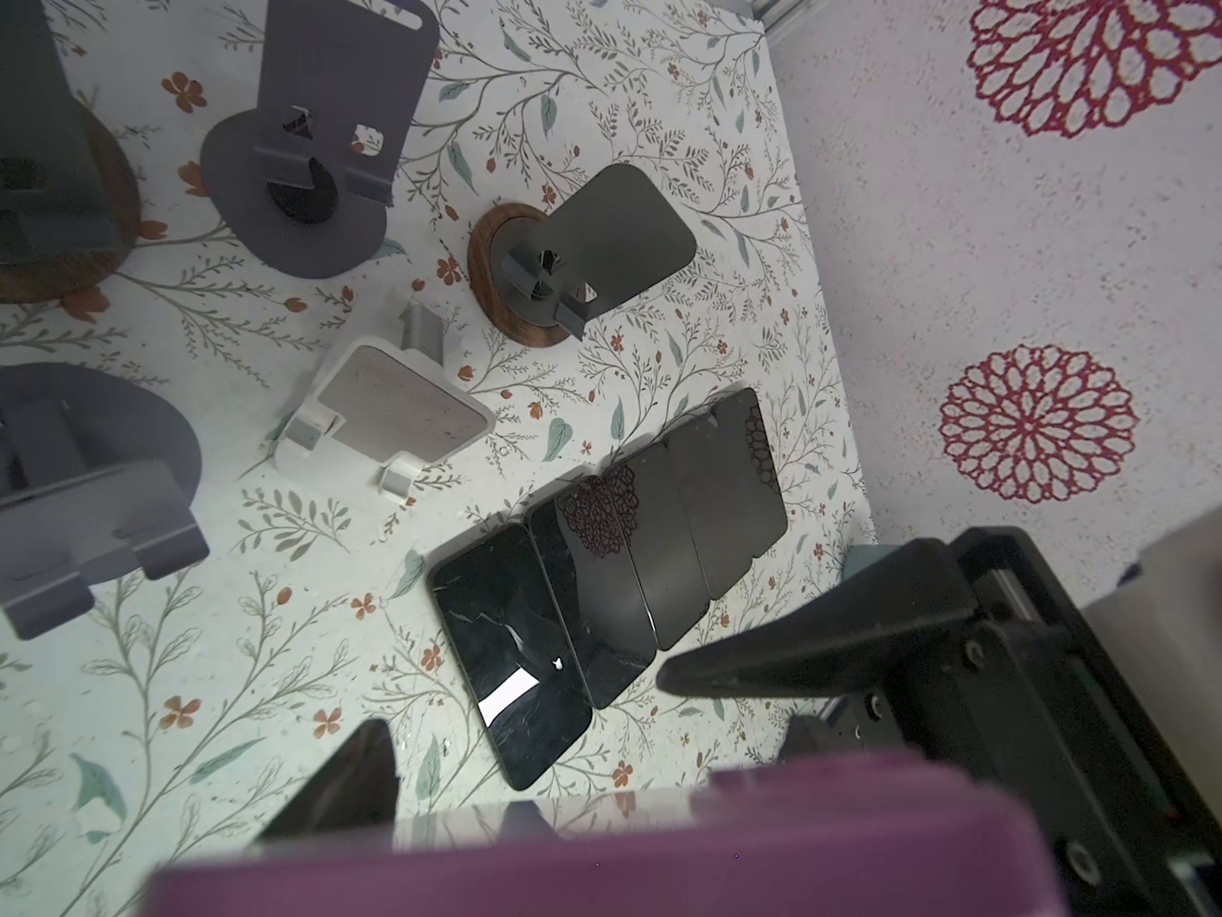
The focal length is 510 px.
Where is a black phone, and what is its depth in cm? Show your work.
Position in the image: (489, 587)
Endpoints: (473, 545), (556, 760)
Size in the image = √((556 - 473)² + (760 - 545)²) = 230 px
Physical size ≈ 14.8 cm
Distance = focal length · physical size / size in the image = 510 · 14.8 / 230 = 32.8 cm
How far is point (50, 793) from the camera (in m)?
0.201
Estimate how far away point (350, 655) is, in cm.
27.3
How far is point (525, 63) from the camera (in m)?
0.379
